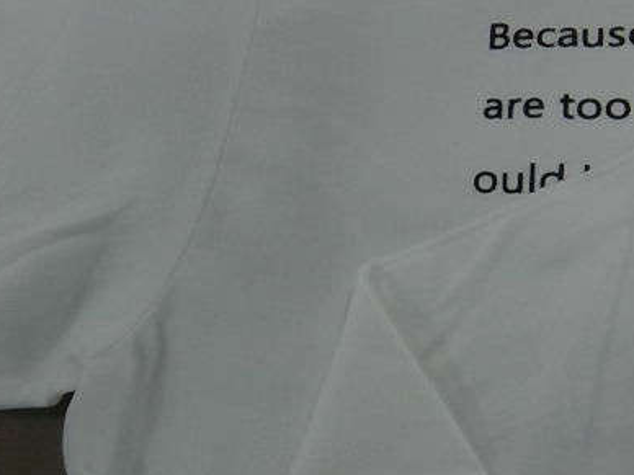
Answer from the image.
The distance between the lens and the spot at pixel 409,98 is 0.230 m.
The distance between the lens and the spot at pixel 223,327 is 0.224 m.
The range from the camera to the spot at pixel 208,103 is 0.248 m.
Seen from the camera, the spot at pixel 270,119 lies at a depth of 0.240 m.
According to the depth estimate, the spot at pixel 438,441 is 0.199 m from the camera.
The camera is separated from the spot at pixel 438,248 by 0.214 m.
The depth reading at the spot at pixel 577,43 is 0.221 m.
